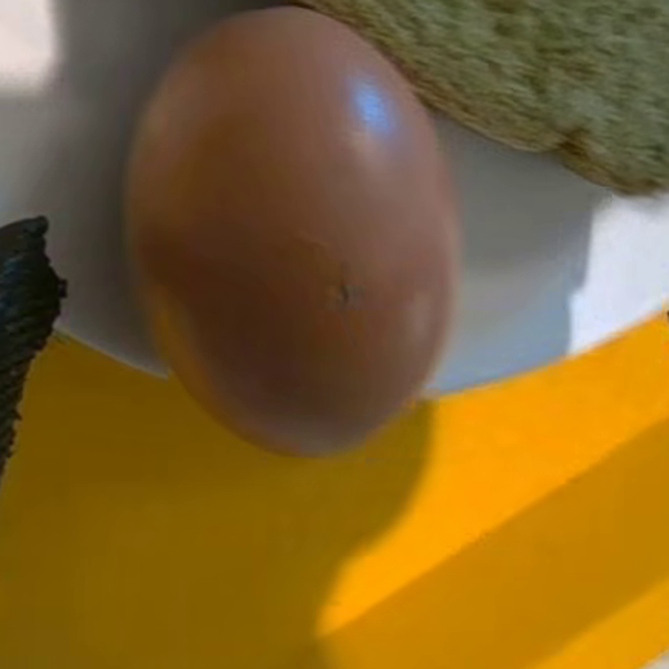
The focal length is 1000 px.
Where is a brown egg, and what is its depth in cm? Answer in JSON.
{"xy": [290, 188], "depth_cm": 10.8}
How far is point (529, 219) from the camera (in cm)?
17.1
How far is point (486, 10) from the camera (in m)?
0.13
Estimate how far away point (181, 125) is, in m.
0.11
